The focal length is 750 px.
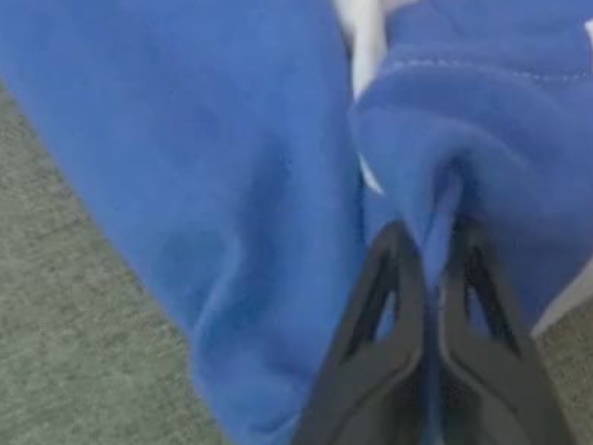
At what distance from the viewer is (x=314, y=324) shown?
12.1 cm

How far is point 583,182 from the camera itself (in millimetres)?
111

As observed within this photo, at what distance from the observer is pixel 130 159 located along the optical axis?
0.417ft

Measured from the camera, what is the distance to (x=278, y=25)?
0.12 metres

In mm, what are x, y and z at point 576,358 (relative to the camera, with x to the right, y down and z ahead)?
(49, 25, 130)

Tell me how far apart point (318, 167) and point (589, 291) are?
0.167ft

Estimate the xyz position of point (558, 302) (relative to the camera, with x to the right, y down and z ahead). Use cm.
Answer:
(4.3, 1.4, 12.3)

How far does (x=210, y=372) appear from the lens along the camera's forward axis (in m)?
0.12

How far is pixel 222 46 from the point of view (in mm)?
126

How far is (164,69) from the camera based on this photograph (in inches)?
5.05

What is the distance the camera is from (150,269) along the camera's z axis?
0.13 m

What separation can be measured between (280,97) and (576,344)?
67 mm

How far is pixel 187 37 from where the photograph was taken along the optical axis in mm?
128

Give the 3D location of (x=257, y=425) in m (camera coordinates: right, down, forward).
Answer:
(-0.005, 0.030, 0.122)

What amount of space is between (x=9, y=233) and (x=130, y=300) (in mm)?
22
